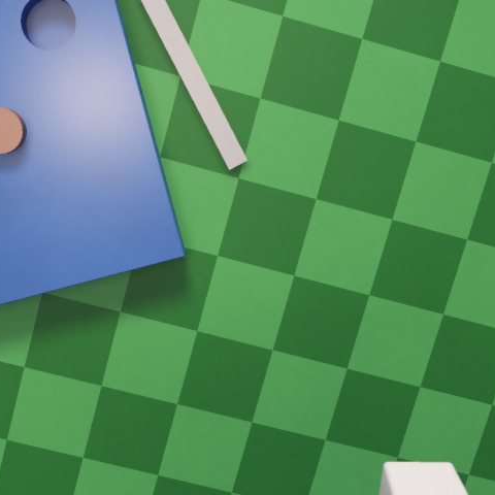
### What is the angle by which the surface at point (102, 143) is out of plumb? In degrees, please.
around 90°

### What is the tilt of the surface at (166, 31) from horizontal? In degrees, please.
around 1°

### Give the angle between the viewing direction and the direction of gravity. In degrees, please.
around 10°

